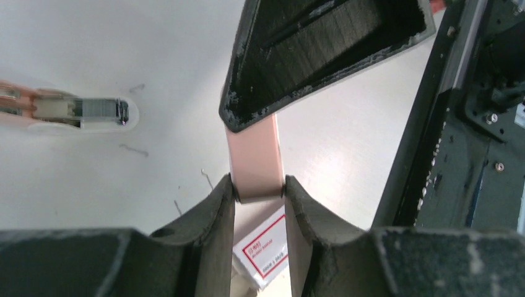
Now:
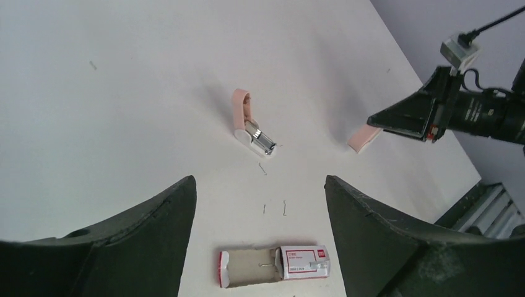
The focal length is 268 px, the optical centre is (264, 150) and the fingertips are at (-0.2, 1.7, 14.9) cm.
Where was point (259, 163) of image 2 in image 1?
[125, 145]
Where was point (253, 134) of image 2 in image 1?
[63, 117]
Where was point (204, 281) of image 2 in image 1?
out of view
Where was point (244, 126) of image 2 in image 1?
[33, 118]
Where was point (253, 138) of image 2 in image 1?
[74, 120]
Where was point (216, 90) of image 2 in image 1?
out of view
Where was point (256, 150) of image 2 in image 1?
[99, 130]
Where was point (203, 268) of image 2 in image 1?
out of view
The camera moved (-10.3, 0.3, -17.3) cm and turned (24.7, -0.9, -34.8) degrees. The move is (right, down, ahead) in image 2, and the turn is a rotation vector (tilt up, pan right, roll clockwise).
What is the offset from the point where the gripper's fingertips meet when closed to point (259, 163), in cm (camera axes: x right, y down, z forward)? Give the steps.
In image 1: (125, 145)
Lens distortion: small
Corrected for the turn = (125, 145) rotated by (-24.7, 0.9, 34.8) degrees = (121, 177)
Shift in x = 121 − 259 = -138 px
Pixels from centre = 121 − 264 = -143 px
Depth = (focal length × move right − pixels from centre × move ahead) / shift = (268 × (-10.3) − (-143) × (-17.3)) / (-138) = (-2760.4 − 2473.9) / (-138) = -5234.3 / (-138) = 37.9 cm
Right of the camera = (x − centre x) × depth / focal length = (259 − 264) × 37.9 / 268 = -0.7 cm
Down from the camera = (y − centre y) × depth / focal length = (163 − 150) × 37.9 / 268 = 1.8 cm
Offset = (right, down, depth) − fingertips = (-0.7, 1.8, 37.9) − (-0.2, 1.7, 14.9) = (-0.5, 0.1, 23.0) cm
Between the fingers? no
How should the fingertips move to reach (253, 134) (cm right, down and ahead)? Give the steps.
In image 1: (63, 117)
Lens distortion: small
Corrected for the turn = (63, 117) rotated by (-24.7, 0.9, 34.8) degrees = (98, 123)
Shift in x = 98 − 253 = -155 px
Pixels from centre = 98 − 264 = -166 px
Depth = (focal length × move right − pixels from centre × move ahead) / shift = (268 × (-10.3) − (-166) × (-17.3)) / (-155) = (-2760.4 − 2871.8) / (-155) = -5632.2 / (-155) = 36.3 cm
Right of the camera = (x − centre x) × depth / focal length = (253 − 264) × 36.3 / 268 = -1.5 cm
Down from the camera = (y − centre y) × depth / focal length = (134 − 150) × 36.3 / 268 = -2.2 cm
Offset = (right, down, depth) − fingertips = (-1.5, -2.2, 36.3) − (-0.2, 1.7, 14.9) = (-1.3, -3.9, 21.4) cm
Between the fingers? no
